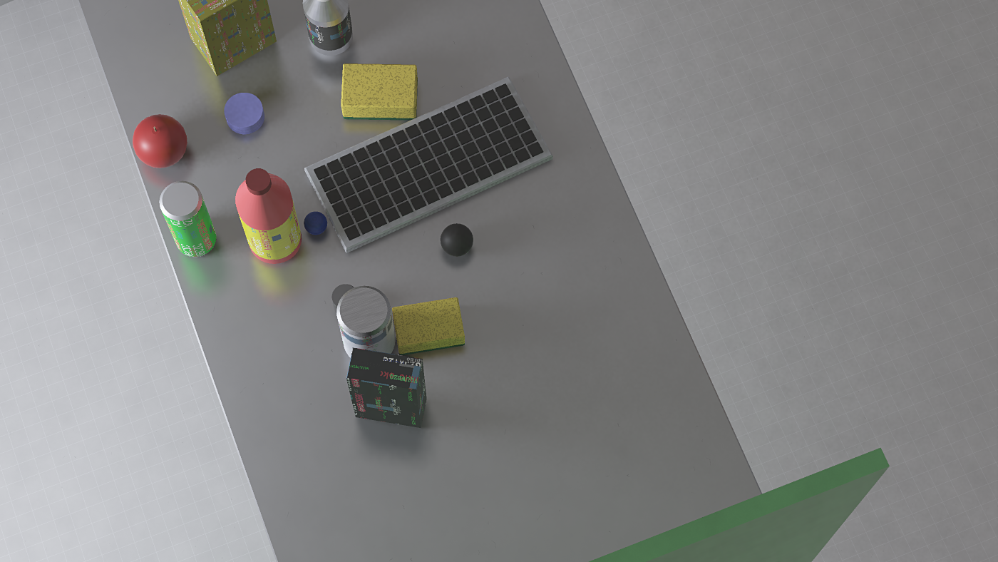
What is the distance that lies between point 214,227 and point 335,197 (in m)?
0.163

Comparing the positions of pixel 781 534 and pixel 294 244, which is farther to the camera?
pixel 294 244

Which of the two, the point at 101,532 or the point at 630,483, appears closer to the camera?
the point at 630,483

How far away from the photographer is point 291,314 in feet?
7.782

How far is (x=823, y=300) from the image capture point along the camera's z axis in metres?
3.250

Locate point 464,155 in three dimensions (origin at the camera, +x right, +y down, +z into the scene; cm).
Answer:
(-4.5, -16.6, 243.2)

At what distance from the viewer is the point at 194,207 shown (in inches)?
89.68

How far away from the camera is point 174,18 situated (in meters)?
2.518

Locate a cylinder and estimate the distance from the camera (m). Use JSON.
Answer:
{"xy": [244, 113], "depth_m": 2.446}

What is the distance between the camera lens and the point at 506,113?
2453 millimetres

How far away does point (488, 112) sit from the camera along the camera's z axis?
2.454 m

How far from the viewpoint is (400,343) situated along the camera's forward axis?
2.324 meters

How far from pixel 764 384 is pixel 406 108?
1.041 meters

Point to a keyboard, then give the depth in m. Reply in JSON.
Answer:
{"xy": [428, 164], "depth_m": 2.427}

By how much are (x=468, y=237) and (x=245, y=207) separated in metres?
0.295

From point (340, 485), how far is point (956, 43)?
5.541 ft

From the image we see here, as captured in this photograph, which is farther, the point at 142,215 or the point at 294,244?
the point at 142,215

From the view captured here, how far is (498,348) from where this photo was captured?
2.358m

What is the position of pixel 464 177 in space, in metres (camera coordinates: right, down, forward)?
(-0.045, -0.135, 2.421)
